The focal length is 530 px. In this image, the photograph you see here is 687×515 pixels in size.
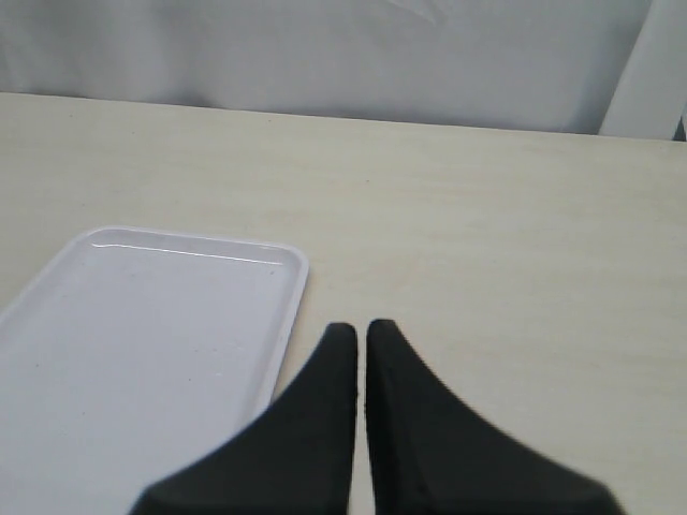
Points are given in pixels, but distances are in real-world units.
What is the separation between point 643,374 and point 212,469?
0.37 meters

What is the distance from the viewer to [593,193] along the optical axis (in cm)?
53.9

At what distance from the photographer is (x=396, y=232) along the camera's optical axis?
47.1 centimetres

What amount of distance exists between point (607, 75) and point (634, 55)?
3.4 cm

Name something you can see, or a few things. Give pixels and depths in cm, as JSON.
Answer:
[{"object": "tray", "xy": [128, 353], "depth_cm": 35.0}]

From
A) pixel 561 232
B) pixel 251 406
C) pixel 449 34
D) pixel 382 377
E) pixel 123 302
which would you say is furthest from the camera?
pixel 449 34

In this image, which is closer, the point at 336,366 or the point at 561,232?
the point at 336,366

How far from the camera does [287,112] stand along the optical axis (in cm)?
68.5

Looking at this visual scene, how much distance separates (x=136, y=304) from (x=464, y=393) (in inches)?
9.34

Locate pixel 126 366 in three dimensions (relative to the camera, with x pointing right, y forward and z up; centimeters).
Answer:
(-13.9, 34.2, -8.3)

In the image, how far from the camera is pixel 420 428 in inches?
2.82

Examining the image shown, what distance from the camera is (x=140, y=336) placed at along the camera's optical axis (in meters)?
0.36

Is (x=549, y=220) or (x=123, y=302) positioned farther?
(x=549, y=220)

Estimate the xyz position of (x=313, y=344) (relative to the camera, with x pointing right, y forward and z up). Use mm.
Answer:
(-19, 359, -74)

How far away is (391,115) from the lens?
0.67 metres

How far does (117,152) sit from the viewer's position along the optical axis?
56.8 centimetres

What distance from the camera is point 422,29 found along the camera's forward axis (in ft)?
1.99

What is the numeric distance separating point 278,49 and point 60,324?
16.27 inches
